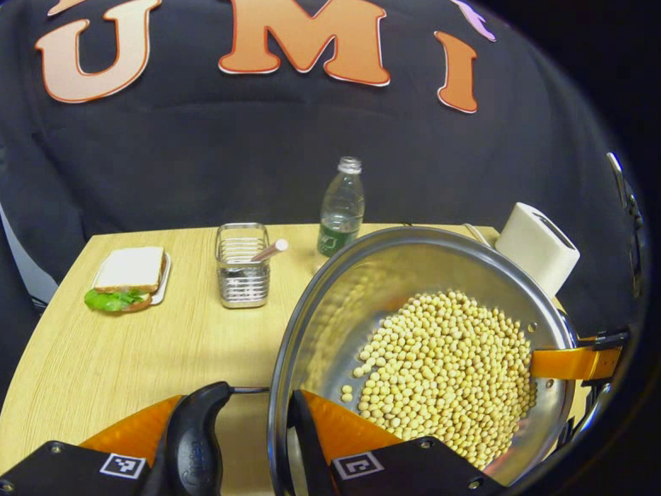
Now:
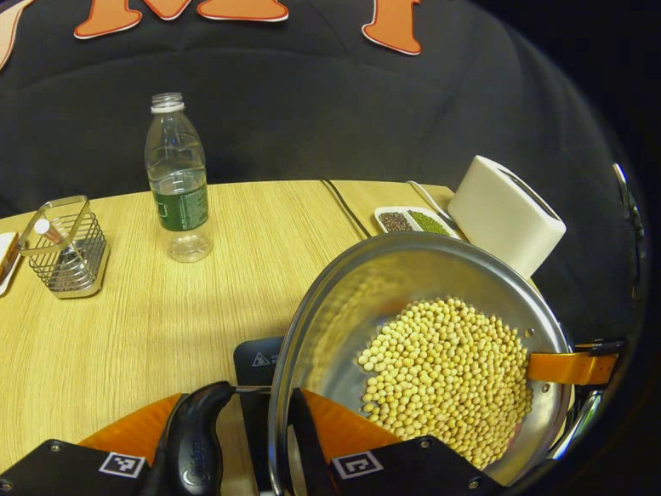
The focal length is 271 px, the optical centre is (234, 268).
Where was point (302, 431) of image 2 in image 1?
on the gripper
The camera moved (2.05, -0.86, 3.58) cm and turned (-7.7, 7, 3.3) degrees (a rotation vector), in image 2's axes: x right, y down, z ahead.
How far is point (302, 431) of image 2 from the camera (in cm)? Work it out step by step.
Same point in image 1: it moves with the camera, so can't triangulate
Estimated depth ~ 9.1 cm
